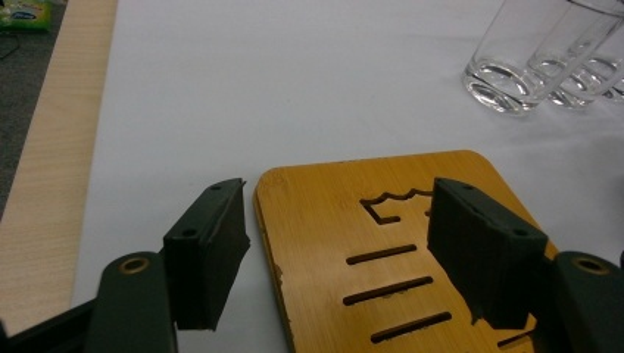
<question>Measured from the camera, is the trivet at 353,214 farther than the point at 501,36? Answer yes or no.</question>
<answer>no</answer>
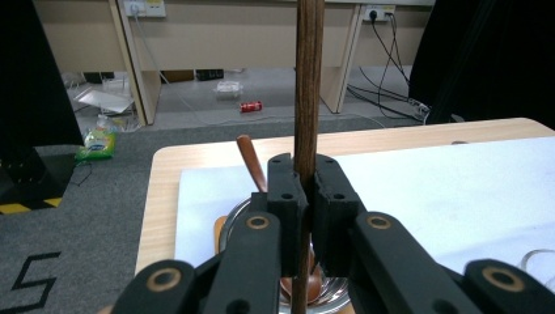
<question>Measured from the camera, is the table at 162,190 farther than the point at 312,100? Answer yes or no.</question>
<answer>yes</answer>
